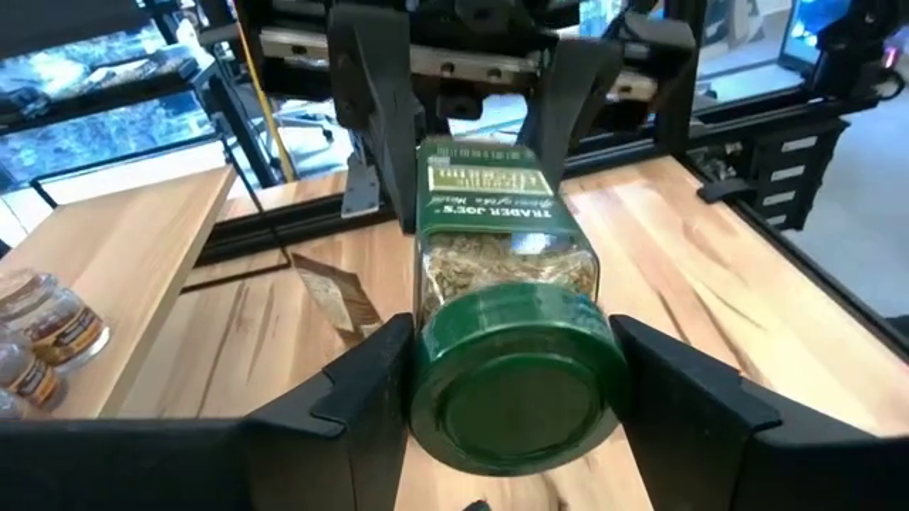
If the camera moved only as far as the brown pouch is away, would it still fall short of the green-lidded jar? no
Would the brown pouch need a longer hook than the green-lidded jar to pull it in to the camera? yes
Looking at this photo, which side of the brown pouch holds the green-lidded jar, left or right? right
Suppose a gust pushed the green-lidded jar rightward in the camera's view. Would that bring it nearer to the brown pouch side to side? no
